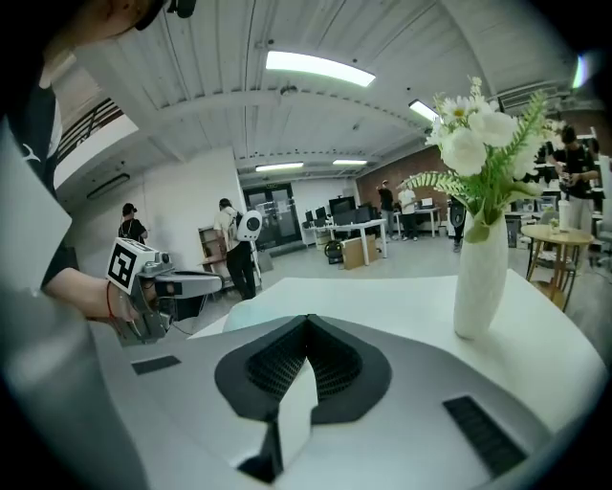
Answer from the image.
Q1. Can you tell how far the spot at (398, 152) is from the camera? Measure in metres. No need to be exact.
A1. 3.85 metres.

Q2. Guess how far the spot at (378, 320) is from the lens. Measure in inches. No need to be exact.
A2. About 10 inches.

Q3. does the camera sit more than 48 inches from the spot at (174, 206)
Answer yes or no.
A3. Yes

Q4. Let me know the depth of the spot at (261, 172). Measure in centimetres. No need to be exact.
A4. The camera is 413 centimetres from the spot at (261, 172).

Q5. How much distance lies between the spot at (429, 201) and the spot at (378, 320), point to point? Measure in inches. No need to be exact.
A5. roughly 184 inches

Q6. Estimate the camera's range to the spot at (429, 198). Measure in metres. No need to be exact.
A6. The depth is 3.29 metres.

